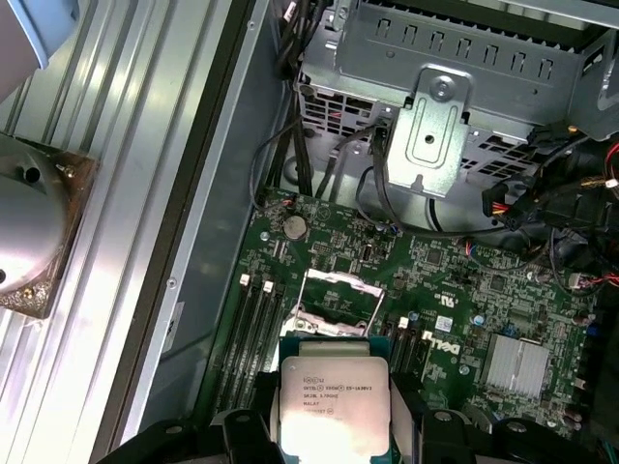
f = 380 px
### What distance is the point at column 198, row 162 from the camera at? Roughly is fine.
roughly 19 cm

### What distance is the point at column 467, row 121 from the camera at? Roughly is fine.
roughly 26 cm

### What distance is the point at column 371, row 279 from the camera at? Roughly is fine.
roughly 33 cm

